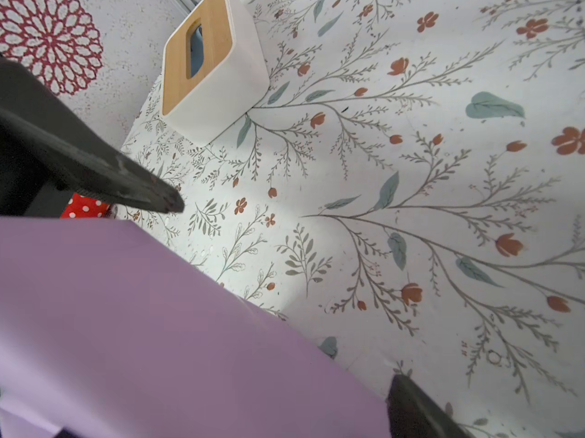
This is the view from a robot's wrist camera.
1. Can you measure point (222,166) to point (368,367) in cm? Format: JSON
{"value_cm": 24.6}
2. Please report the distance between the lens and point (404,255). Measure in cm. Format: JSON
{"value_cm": 19.9}
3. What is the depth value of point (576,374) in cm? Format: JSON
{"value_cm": 14.2}
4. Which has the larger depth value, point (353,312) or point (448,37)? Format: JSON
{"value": "point (448,37)"}
